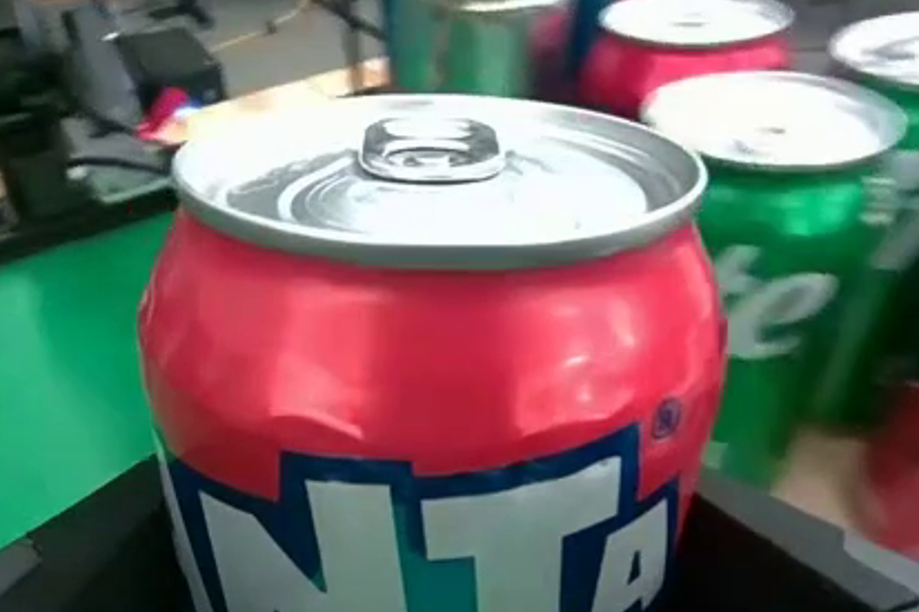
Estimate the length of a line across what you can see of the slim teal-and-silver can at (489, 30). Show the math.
Physical span ≈ 4.8 cm
Endpoints: (435, 30), (568, 30)
Span in pixels = 568 − 435 = 133 px
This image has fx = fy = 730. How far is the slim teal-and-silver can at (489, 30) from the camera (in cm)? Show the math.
Distance = focal length × physical span ÷ span in pixels = 730 × 4.8 ÷ 133 = 26.3 cm
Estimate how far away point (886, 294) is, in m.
0.205
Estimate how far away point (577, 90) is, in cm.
27.8
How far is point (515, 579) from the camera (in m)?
0.067
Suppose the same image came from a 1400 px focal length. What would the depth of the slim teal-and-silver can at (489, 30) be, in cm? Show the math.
Distance = focal length × physical span ÷ span in pixels = 1400 × 4.8 ÷ 133 = 50.5 cm
